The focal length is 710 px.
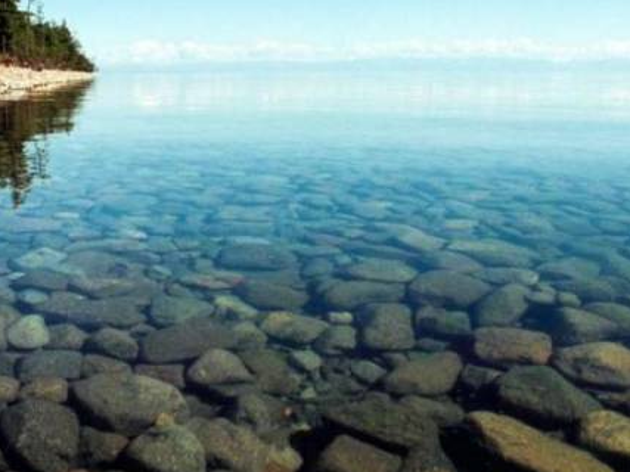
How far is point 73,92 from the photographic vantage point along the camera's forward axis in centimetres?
6172

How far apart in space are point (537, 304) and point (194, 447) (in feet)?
15.5

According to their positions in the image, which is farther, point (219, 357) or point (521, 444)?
point (219, 357)

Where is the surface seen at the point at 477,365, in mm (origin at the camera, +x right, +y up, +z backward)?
(1490, -1185, -6602)

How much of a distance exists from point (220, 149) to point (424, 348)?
675 inches

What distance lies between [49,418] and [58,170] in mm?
13446

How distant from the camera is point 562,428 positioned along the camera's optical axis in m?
5.57

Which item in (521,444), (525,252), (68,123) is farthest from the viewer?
(68,123)

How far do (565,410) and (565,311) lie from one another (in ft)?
7.85

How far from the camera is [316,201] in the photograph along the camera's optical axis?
1422 centimetres

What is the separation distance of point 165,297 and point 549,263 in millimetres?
5288

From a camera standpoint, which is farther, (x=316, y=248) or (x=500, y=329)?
(x=316, y=248)

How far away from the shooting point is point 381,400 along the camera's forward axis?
5847mm

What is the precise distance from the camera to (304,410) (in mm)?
5721

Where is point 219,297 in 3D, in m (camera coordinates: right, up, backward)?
(-1.11, -0.71, -8.19)

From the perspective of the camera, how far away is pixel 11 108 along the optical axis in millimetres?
35345

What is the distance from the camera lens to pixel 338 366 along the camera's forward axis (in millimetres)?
6502

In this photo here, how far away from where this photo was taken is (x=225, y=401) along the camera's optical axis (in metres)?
5.81

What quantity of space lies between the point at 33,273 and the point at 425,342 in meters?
4.90

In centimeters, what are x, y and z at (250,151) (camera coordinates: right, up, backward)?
(-208, 272, -2256)

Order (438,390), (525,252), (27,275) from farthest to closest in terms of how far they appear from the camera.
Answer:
(525,252)
(27,275)
(438,390)

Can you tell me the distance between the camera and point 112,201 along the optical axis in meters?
13.8
